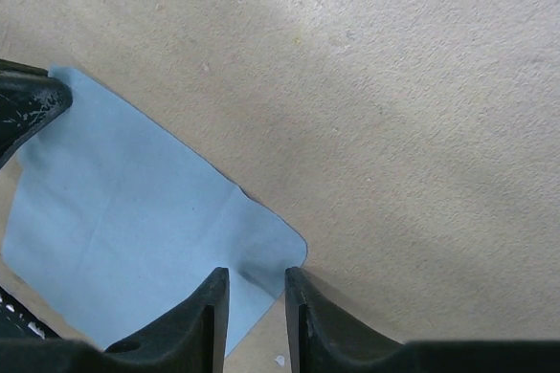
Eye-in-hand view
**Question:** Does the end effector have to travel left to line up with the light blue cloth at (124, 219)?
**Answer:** yes

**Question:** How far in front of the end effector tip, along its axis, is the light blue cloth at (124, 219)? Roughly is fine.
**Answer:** Around 3 centimeters to go.

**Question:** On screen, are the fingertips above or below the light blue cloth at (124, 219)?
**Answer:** The fingertips appear below the light blue cloth at (124, 219) in the photo.

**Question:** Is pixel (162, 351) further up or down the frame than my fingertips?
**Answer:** Pixel (162, 351) is further down in the frame.

